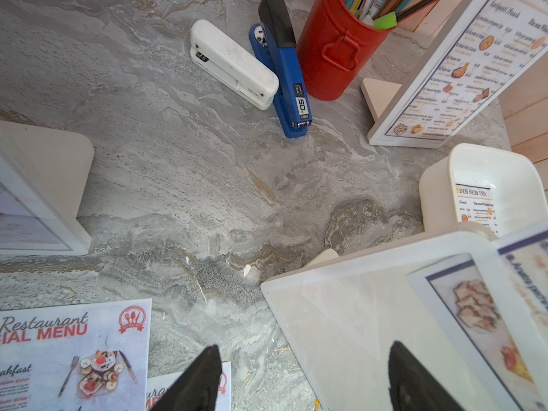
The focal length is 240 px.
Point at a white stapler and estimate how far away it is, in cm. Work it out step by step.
Location: (216, 54)
Endpoints: (219, 80), (244, 48)
Apparent size = sqrt((244 - 219)**2 + (80 - 48)**2) = 41 px
Real size ~ 4.4 cm
Depth = focal length * real size / apparent size = 240 * 4.4 / 41 = 25.8 cm
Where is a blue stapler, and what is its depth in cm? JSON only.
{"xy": [271, 34], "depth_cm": 28.0}
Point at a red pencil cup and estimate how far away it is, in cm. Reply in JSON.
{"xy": [337, 42], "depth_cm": 25.9}
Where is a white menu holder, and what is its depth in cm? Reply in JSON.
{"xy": [353, 302], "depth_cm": 16.8}
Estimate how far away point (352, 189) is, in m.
0.340
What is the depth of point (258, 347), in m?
0.255
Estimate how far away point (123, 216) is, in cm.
22.9
